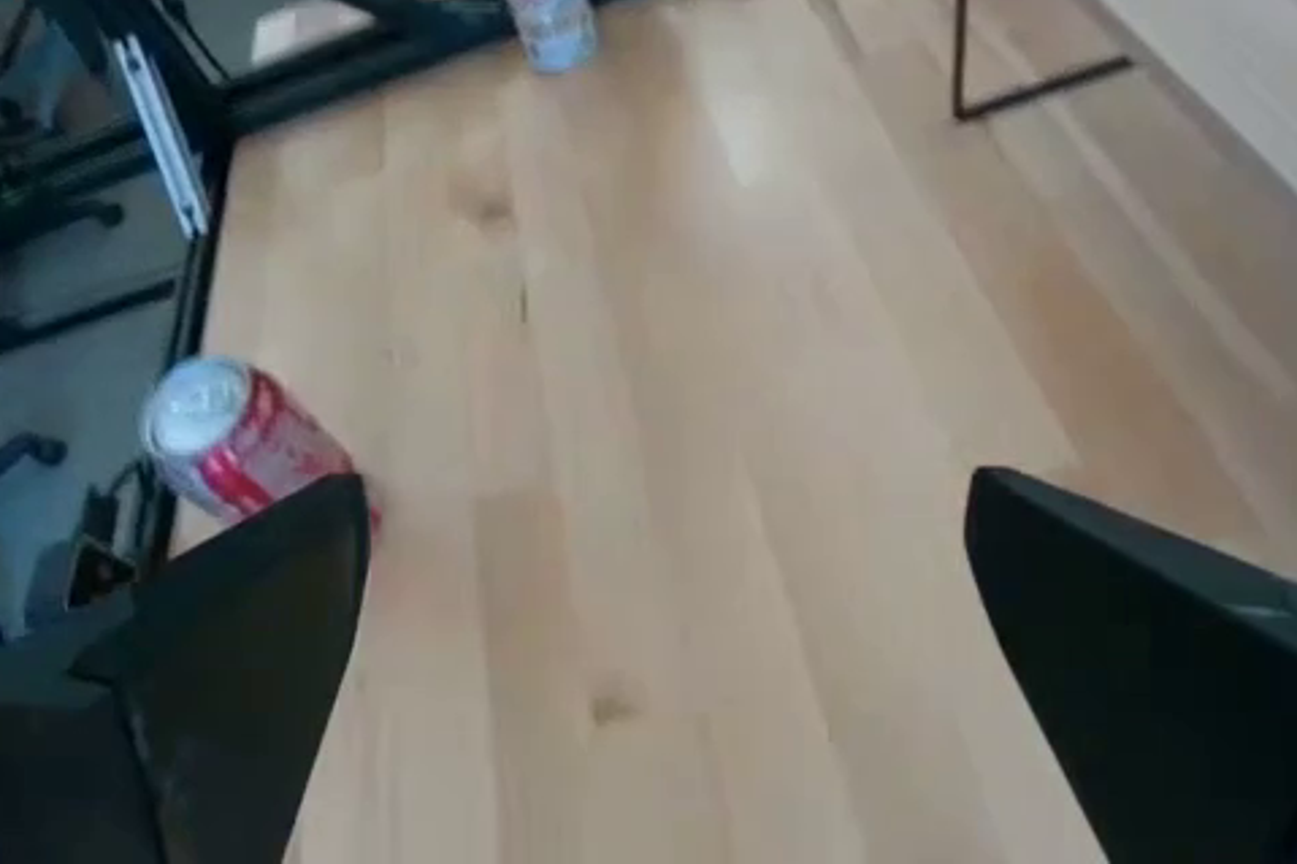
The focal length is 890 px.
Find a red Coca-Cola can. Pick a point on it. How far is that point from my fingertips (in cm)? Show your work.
Where the fingertips would meet: pixel (673, 530), depth ≈ 10.9 cm
Red Coca-Cola can: pixel (236, 442), depth ≈ 37.7 cm
Ahead = object depth − fingertip depth = 37.7 − 10.9 = 26.8 cm
Right of the fingertips ≈ -16.0 cm
Down from the fingertips ≈ 0.9 cm
Distance = √(ahead² + right² + down²) = √(26.8² + (-16.0)² + 0.9²) = 31.2 cm
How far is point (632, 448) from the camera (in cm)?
45.5
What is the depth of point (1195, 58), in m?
0.305
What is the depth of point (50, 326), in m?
2.107
